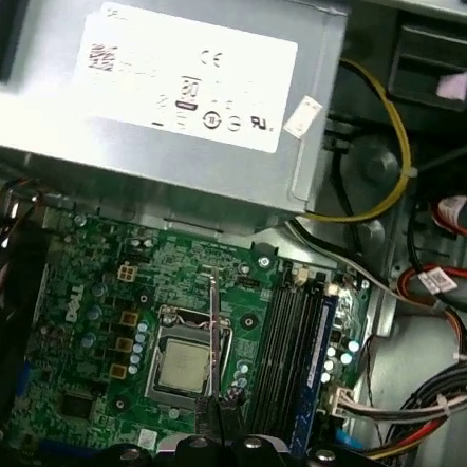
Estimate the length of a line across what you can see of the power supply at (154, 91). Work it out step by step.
Physical size ≈ 11.7 cm
Opposite edges: (14, 66), (324, 122)
Size in pixels = √((324 − 14)² + (122 − 66)²) = 315 px
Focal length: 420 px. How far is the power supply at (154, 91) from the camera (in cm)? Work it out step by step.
Depth = focal length × physical size / size in pixels = 420 × 11.7 / 315 = 15.6 cm
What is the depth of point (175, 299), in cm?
29.4
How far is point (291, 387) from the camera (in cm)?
28.8
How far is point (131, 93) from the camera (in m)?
0.154
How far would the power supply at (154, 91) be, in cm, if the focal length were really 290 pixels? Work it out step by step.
Depth = focal length × physical size / size in pixels = 290 × 11.7 / 315 = 10.8 cm
